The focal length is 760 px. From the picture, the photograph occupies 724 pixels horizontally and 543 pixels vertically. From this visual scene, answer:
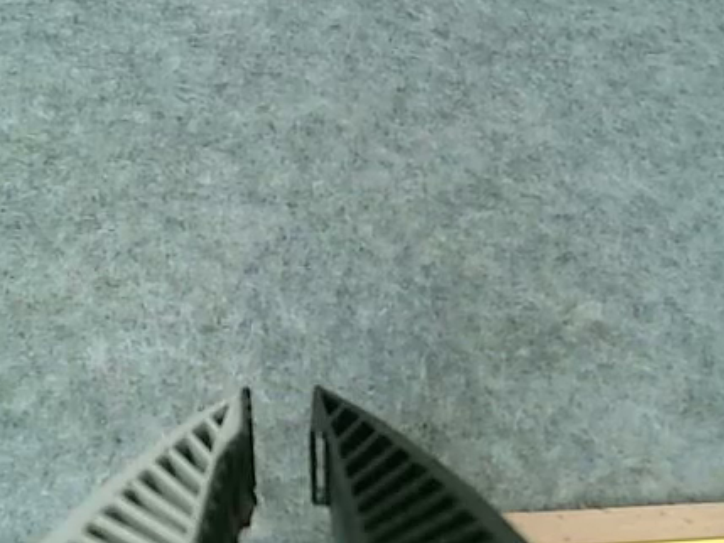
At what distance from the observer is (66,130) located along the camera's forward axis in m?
0.246

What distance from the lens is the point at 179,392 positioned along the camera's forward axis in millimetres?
213

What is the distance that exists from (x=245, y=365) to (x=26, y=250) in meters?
0.074

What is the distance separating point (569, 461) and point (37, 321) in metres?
0.161

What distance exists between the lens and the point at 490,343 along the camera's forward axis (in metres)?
0.241

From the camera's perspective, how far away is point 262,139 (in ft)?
0.854

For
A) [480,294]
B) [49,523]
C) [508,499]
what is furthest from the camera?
[480,294]

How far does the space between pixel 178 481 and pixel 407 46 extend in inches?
8.80

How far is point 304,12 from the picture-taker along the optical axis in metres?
0.291

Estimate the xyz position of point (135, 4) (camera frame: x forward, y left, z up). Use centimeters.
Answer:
(27.7, 8.1, 9.5)

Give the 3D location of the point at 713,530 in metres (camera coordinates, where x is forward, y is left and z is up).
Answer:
(0.217, -0.100, -0.074)

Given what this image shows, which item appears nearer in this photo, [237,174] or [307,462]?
[307,462]

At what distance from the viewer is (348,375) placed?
8.89 inches

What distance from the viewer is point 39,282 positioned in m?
0.220

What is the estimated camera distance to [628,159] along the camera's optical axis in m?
0.289

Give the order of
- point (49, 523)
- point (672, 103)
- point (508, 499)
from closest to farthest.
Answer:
point (49, 523) < point (508, 499) < point (672, 103)

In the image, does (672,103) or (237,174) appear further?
(672,103)

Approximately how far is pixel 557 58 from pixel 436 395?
15.3 centimetres

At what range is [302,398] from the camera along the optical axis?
0.219m

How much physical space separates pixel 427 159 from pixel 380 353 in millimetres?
77

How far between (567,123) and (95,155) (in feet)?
0.557

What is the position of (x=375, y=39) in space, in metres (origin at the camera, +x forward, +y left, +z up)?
(0.292, -0.005, 0.087)

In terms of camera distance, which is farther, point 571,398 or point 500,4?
point 500,4
